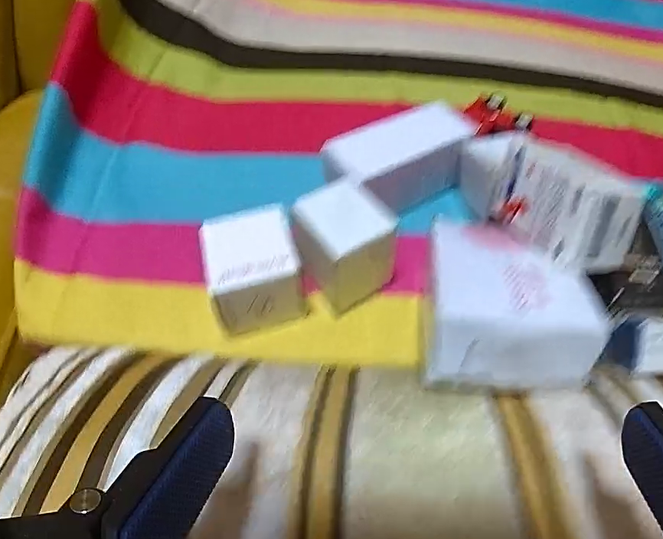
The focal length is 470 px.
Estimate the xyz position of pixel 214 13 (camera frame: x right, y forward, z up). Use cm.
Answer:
(-12.1, 39.2, 23.7)

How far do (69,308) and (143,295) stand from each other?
0.160 ft

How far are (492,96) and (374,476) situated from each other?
25.0cm

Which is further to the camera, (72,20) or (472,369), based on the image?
(72,20)

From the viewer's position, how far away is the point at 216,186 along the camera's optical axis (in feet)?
0.957

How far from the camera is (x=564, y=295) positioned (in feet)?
0.552

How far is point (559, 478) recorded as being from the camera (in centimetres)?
12.4

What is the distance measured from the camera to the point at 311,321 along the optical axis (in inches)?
9.18

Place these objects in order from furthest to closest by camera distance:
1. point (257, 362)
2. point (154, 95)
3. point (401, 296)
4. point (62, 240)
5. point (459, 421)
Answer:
1. point (154, 95)
2. point (62, 240)
3. point (401, 296)
4. point (257, 362)
5. point (459, 421)

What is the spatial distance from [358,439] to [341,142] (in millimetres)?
161

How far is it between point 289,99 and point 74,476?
11.65 inches

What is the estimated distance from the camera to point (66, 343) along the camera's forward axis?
232 mm

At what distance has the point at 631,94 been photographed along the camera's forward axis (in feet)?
1.199

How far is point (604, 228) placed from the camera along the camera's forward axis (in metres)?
0.175

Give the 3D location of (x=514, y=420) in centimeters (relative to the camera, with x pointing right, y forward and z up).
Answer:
(6.3, 15.2, -5.4)

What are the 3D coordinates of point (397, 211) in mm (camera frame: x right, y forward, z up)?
(38, 270, 33)

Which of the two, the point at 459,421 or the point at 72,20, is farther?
the point at 72,20

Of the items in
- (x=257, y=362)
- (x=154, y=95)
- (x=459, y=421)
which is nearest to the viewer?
(x=459, y=421)

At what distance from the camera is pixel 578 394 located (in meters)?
0.162

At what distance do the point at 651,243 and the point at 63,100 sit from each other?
14.35 inches

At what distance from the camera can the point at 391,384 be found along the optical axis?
0.590 ft

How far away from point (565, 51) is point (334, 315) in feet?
1.275

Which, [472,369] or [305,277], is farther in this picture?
[305,277]
